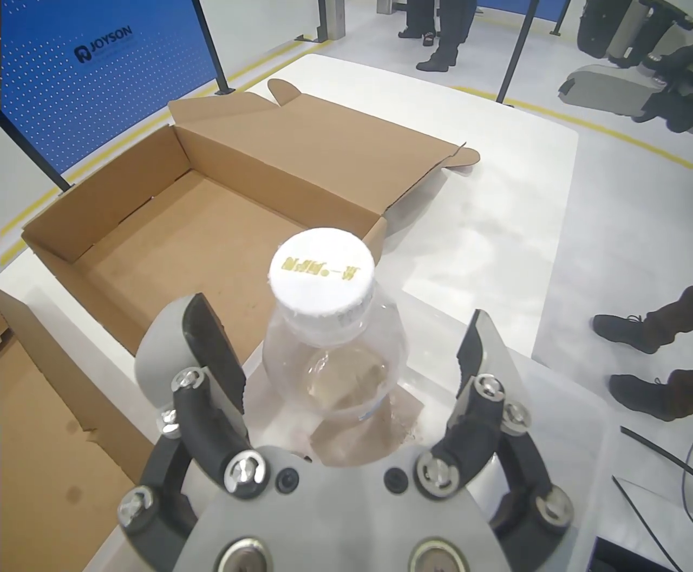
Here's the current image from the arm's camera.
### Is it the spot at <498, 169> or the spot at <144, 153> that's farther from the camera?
spot at <498, 169>

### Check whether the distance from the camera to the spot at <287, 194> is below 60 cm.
Yes.

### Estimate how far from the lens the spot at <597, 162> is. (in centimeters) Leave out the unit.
155.7

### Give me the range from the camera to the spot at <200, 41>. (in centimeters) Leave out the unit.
183.0

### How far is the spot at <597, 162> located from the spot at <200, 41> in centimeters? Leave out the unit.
297.3

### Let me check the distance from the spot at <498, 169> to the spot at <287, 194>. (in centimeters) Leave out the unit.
31.2

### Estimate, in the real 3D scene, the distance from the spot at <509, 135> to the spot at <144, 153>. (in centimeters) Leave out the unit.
54.7

